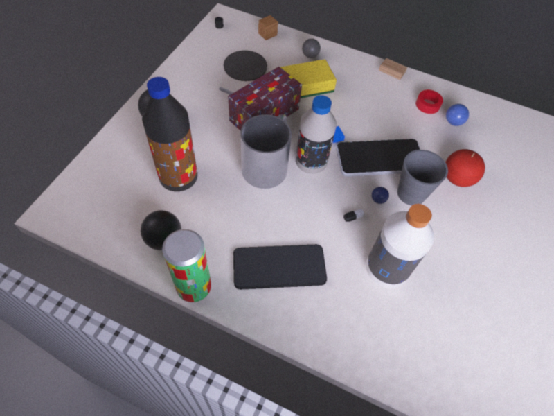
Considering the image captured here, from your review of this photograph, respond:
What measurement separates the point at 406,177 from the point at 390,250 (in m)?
0.166

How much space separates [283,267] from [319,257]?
0.060m

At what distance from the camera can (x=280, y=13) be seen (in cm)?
211.3

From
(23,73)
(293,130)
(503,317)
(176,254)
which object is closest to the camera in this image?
(176,254)

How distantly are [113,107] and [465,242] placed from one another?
143.7cm

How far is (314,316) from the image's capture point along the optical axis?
2.215ft

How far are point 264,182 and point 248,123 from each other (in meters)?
0.102

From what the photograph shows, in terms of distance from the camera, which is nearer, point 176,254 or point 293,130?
point 176,254

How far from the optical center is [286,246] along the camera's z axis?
2.382ft

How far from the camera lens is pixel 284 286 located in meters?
0.691

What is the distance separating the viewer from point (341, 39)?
6.667ft

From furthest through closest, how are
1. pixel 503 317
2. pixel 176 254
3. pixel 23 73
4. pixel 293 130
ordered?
pixel 23 73 → pixel 293 130 → pixel 503 317 → pixel 176 254

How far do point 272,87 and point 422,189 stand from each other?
328 mm

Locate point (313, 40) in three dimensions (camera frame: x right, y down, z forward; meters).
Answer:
(0.077, -0.352, 0.955)

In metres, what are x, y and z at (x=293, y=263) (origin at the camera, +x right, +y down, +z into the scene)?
(0.026, 0.086, 0.711)

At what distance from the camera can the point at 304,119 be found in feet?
2.416

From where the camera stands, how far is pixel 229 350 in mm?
1276

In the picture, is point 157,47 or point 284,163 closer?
point 284,163

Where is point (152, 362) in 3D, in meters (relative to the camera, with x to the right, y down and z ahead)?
(-0.113, 0.140, 0.411)

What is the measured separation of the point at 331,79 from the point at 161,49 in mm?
1267

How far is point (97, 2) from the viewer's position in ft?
6.851

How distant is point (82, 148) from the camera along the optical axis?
163.2 centimetres

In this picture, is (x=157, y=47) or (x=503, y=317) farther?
(x=157, y=47)
